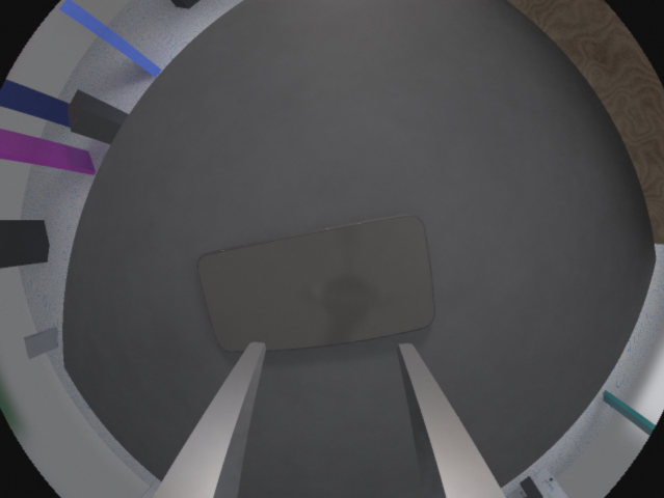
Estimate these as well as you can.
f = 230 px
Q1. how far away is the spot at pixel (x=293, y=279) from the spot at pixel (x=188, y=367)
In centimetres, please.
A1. I'd say 14.2cm.

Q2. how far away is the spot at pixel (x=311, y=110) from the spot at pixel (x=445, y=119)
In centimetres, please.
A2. I'd say 9.8cm.

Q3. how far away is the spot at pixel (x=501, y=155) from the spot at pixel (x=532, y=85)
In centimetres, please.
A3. I'd say 11.5cm.

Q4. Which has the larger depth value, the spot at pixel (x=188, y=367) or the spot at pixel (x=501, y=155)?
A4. The spot at pixel (x=188, y=367) sits farther back.

